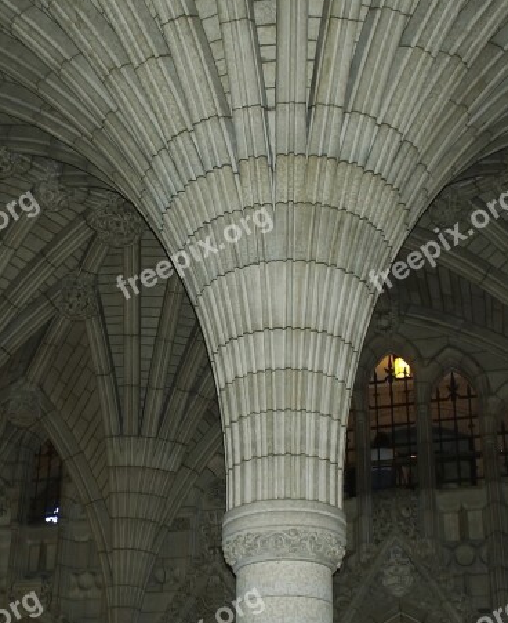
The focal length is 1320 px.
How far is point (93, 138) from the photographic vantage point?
16.9 m

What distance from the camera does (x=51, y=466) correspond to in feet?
91.6

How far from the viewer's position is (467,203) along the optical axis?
21.5 metres

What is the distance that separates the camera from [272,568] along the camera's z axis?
41.6 feet

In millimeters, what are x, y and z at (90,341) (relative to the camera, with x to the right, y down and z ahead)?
(-3036, 564, 24480)

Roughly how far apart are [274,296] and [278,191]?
1240 millimetres

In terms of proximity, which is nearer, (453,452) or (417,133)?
(417,133)

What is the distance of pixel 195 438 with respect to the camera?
26.2m

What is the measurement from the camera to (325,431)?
536 inches

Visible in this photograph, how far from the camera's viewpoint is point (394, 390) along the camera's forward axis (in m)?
25.8

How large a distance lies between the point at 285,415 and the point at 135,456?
10729 mm

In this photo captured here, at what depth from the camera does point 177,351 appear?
80.4 feet

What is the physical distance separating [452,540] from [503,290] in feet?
15.6

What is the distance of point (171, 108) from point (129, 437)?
997 cm

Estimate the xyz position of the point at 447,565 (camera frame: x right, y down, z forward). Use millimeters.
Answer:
(3426, 4488, 23501)

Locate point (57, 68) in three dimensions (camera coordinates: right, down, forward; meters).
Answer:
(-2.49, -3.08, 16.65)

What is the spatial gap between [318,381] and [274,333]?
68cm

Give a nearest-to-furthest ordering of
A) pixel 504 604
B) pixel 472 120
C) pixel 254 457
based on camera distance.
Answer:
pixel 254 457 < pixel 472 120 < pixel 504 604

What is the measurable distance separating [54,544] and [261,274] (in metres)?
14.2

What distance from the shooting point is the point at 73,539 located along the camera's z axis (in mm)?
26552

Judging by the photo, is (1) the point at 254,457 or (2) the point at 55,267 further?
(2) the point at 55,267

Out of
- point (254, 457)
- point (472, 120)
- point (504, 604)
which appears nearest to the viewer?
point (254, 457)
